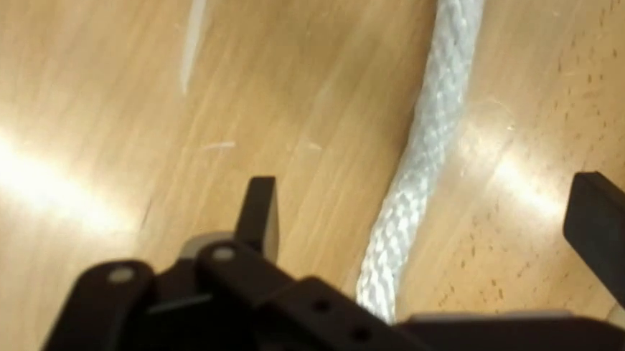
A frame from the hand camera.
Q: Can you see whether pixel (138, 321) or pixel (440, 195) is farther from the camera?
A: Of pixel (138, 321) and pixel (440, 195), the one sitting further away is pixel (440, 195).
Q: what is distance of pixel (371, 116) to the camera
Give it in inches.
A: In camera coordinates, pixel (371, 116) has a depth of 7.8 inches.
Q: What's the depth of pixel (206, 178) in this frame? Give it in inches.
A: Along the camera's viewing axis, pixel (206, 178) is 7.8 inches out.
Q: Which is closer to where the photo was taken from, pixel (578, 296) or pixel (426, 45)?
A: Looking at pixel (578, 296) and pixel (426, 45), what sits nearer the lens is pixel (426, 45).
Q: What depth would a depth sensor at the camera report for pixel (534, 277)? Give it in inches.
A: The camera's distance to pixel (534, 277) comes out to 9.5 inches.
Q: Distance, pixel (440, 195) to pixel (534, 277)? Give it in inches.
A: As the crow flies, pixel (440, 195) to pixel (534, 277) is 2.8 inches.
